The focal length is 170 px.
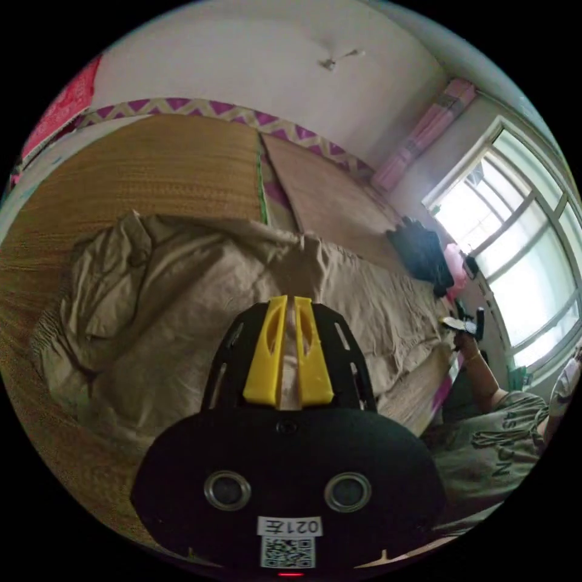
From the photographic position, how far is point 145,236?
22.8 centimetres

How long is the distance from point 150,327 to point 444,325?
1.175 meters

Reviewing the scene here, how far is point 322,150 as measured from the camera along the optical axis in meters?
1.647

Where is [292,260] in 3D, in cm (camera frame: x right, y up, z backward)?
(-0.6, 7.4, -35.7)

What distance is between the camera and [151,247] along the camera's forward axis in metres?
0.229

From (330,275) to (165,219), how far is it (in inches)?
15.14

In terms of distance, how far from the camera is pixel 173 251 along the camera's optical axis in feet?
0.798

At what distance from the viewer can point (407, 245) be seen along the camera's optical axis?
812mm

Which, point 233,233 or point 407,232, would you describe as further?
point 407,232

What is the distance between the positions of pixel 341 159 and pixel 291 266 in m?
2.331

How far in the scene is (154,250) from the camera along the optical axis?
0.230 meters

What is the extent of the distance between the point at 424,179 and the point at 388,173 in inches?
18.66

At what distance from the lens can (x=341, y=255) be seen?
1.640 feet

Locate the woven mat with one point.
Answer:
[151, 176]

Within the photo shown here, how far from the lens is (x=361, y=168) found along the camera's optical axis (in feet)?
6.303

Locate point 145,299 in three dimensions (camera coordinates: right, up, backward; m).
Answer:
(-0.222, -0.005, -0.198)

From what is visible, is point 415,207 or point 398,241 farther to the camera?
point 415,207

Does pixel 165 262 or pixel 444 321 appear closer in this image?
pixel 165 262
